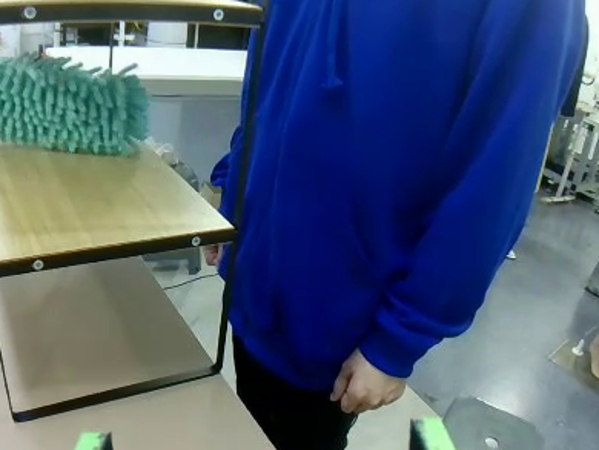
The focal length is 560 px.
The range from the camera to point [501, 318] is 232 cm.
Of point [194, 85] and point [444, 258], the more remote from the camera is point [194, 85].
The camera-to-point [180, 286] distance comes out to 227 cm.
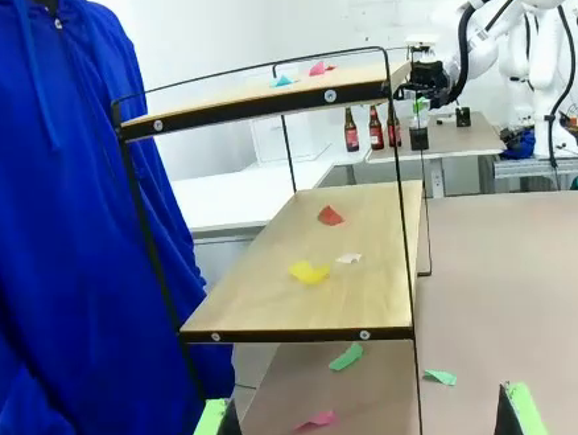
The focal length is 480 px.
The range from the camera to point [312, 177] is 161 cm.
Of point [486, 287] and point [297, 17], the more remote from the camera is point [297, 17].
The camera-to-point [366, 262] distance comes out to 46 cm.
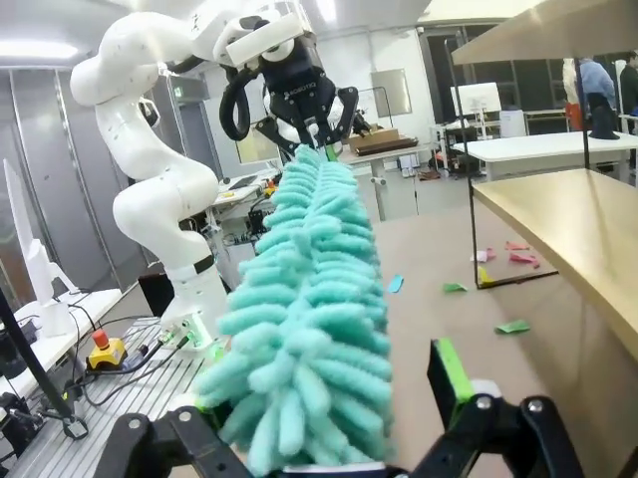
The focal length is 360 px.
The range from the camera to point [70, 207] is 294 cm.
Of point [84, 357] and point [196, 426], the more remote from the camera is point [84, 357].
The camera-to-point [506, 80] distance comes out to 558 cm.
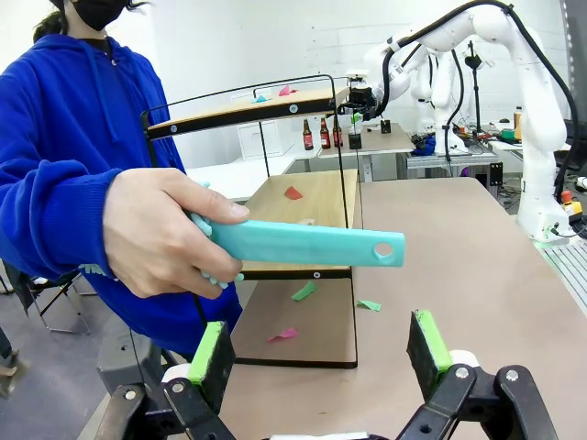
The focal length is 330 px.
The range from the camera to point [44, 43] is 35 cm.
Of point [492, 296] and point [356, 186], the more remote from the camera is point [356, 186].
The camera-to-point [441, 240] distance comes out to 69 cm.
